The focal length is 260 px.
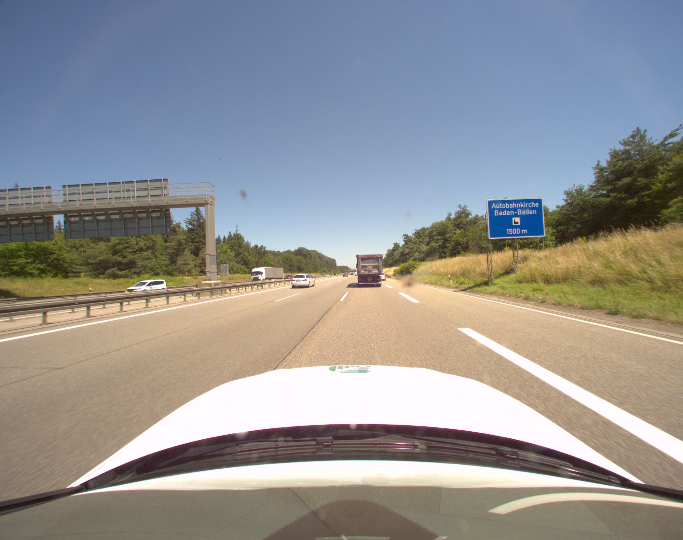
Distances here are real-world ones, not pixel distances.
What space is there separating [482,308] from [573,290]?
15.1 ft

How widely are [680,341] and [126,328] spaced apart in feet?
44.9

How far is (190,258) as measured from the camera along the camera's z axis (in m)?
68.6

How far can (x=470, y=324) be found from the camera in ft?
23.9

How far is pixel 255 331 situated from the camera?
6910mm

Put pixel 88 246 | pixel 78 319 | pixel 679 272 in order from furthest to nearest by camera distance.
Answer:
pixel 88 246 → pixel 78 319 → pixel 679 272

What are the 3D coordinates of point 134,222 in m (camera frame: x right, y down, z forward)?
(-17.62, -3.73, 21.26)

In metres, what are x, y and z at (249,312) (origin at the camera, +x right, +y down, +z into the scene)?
(-4.06, 1.81, 10.77)

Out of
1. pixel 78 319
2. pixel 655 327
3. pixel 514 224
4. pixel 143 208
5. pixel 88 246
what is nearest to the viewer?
pixel 655 327

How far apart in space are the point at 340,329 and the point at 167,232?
20971mm

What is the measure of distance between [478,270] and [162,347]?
22.7m

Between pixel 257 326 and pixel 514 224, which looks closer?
pixel 257 326

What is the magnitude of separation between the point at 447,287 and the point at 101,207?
29296mm

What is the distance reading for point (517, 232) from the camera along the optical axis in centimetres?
1764

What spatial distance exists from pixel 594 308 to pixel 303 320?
32.7 feet

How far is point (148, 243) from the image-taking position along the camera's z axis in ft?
174

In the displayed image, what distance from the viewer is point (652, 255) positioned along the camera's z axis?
9644 millimetres

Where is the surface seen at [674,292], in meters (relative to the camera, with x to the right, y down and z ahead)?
(10.15, 0.73, 7.91)

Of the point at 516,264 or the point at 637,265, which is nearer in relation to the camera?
the point at 637,265

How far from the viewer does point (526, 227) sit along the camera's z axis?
1764 centimetres

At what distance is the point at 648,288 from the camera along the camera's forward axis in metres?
8.75

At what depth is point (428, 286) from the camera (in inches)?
1045
